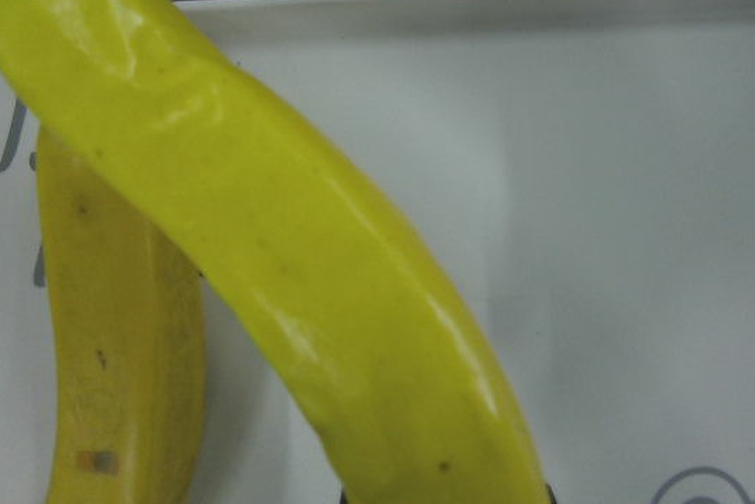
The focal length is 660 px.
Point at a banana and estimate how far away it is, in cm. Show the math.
Pixel: (330, 278)
Edge pixels: (197, 265), (337, 151)
Size in the image = √((337 − 197)² + (265 − 151)²) = 181 px
Real size ≈ 3.7 cm
Distance = focal length × real size / size in the image = 660 × 3.7 / 181 = 13.5 cm
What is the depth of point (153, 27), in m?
0.131
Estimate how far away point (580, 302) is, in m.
0.209
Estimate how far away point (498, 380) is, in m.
0.131
